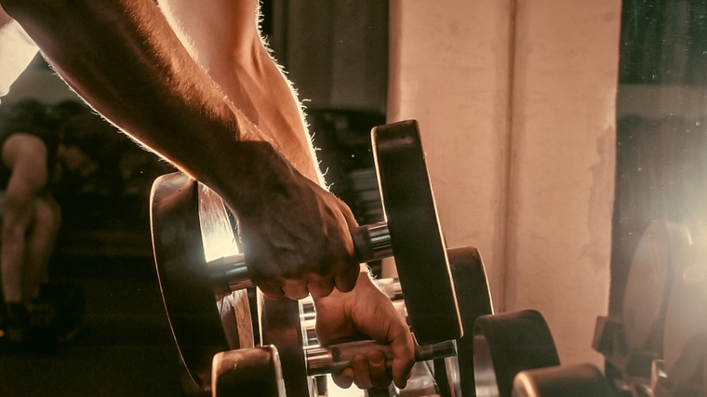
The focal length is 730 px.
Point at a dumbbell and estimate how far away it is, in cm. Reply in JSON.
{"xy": [371, 244], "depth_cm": 59.7}
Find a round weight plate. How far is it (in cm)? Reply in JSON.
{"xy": [416, 232], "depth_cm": 57.0}
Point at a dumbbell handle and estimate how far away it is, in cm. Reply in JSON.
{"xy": [363, 246], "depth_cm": 60.2}
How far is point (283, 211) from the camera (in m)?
0.572
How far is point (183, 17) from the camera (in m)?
0.887
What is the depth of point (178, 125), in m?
0.537
